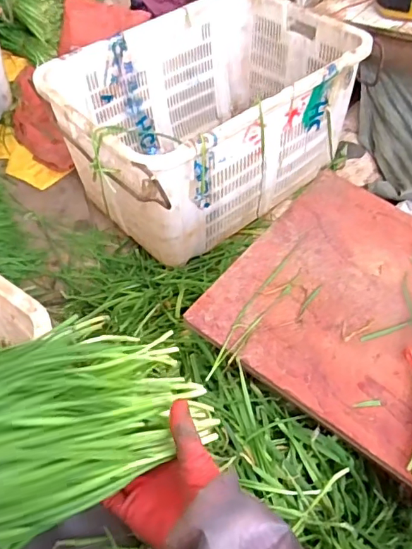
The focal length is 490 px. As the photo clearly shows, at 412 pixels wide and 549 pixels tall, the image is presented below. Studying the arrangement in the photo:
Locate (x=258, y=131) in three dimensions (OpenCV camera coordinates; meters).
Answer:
(0.110, -0.297, 1.032)

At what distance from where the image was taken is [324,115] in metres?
1.204

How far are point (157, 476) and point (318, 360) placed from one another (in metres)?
0.278

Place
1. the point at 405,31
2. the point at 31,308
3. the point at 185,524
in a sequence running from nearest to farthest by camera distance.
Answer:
the point at 185,524, the point at 31,308, the point at 405,31

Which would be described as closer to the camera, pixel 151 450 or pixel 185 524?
pixel 185 524

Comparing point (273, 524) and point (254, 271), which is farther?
point (254, 271)

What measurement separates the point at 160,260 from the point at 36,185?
48.8 cm

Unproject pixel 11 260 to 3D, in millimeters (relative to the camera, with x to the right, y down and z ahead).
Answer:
(-452, -31, 1148)

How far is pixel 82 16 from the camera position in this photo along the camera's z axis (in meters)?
1.550

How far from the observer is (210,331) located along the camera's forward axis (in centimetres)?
64.0

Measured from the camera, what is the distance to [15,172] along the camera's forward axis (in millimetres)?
1420

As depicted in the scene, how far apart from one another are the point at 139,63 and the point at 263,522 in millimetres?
1202

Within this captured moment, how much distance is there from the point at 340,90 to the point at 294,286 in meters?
0.693

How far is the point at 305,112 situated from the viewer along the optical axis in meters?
1.132

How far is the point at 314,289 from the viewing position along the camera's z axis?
0.687 m

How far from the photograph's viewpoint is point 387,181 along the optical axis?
1.286 metres

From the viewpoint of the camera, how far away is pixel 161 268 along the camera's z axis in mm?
1175

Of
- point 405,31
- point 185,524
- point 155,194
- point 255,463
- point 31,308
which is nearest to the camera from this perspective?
point 185,524

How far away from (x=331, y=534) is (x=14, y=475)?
40.4 cm

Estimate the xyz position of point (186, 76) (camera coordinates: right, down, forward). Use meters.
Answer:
(-0.057, -0.572, 1.444)

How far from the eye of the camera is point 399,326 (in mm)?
654

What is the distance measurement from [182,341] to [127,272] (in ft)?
1.451

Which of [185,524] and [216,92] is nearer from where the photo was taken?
[185,524]
